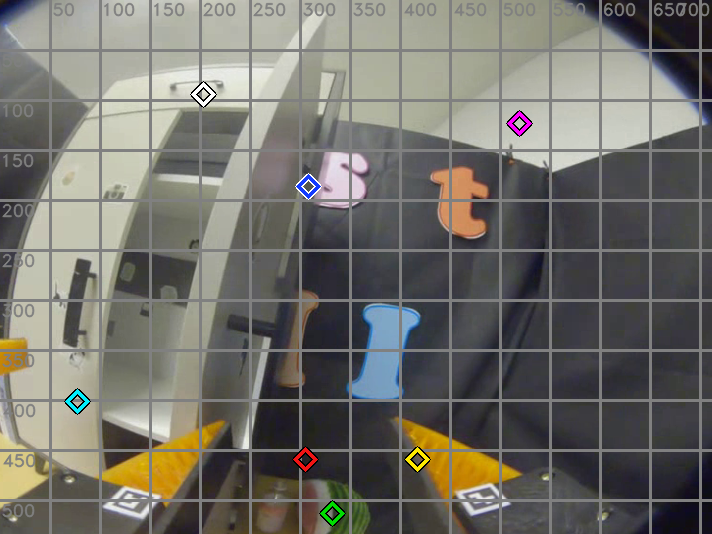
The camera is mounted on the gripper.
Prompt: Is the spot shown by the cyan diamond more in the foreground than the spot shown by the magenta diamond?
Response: yes

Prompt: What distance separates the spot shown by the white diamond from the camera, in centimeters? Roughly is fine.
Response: 43

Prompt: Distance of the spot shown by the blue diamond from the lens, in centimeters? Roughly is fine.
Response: 40

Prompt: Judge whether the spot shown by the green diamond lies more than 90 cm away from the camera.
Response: no

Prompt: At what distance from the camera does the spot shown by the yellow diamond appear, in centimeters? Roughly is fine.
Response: 10

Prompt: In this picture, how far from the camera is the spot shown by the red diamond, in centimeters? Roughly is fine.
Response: 78

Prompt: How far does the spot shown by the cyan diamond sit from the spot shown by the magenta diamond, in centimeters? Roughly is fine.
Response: 185

